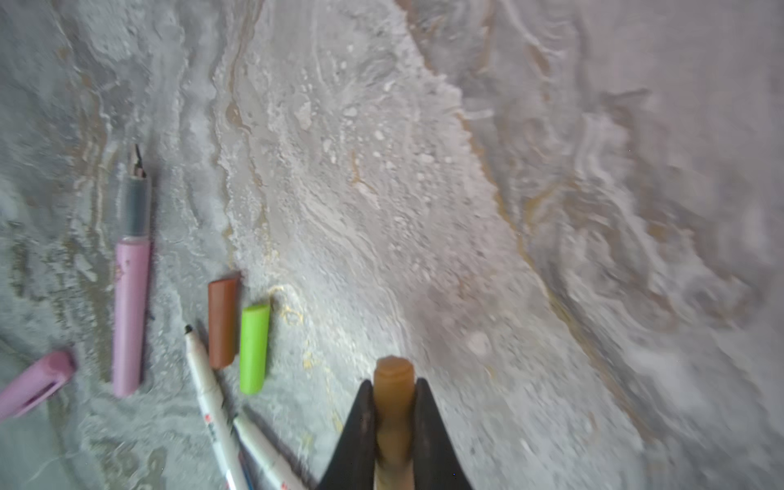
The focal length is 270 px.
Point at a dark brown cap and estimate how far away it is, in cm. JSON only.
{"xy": [221, 322], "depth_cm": 13.1}
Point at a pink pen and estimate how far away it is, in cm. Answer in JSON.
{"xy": [130, 313], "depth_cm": 13.7}
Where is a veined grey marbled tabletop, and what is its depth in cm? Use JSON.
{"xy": [424, 169], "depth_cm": 12.0}
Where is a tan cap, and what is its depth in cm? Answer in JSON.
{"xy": [394, 371], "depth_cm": 8.0}
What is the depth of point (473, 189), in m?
0.119
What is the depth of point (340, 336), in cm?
13.5
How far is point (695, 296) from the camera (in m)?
0.115
